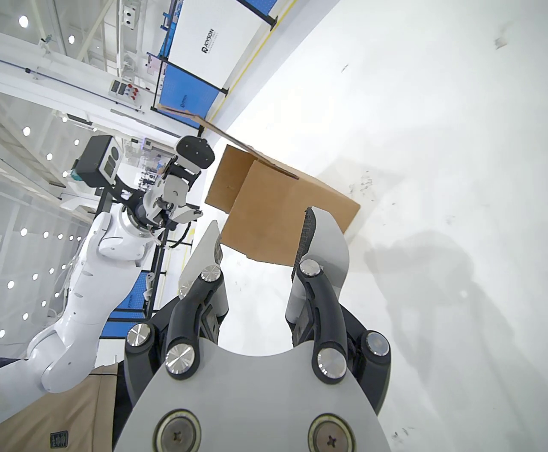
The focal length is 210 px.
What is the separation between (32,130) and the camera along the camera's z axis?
11.977 feet

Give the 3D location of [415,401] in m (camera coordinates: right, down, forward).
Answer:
(0.104, 0.112, 0.118)

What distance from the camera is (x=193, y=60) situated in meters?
2.794

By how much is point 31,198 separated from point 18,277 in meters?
1.655

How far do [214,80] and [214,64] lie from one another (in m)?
0.226

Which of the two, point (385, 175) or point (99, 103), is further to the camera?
point (99, 103)

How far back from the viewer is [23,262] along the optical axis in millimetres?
4209

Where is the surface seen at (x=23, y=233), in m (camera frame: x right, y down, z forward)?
(-4.696, 0.175, 4.145)

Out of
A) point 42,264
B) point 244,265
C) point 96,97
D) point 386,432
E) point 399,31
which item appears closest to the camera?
point 386,432

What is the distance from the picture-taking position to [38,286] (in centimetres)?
457.0

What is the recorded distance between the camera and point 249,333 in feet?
0.982

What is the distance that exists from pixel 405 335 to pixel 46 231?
6.590 m

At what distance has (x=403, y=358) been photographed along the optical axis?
13.0 cm

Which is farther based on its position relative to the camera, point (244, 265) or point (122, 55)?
point (122, 55)

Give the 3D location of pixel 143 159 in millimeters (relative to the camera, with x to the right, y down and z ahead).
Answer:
(-2252, -1332, 4225)

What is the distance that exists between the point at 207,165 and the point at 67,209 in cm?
632.0

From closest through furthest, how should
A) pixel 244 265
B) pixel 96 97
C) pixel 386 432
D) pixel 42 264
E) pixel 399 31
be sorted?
pixel 386 432, pixel 399 31, pixel 244 265, pixel 96 97, pixel 42 264

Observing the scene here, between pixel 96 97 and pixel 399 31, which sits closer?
pixel 399 31

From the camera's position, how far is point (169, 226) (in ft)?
0.944

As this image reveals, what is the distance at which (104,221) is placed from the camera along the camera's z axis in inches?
14.55

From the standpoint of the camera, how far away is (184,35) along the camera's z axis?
8.227 ft

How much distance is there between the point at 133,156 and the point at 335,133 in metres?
5.003

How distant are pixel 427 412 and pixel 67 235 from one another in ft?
22.569
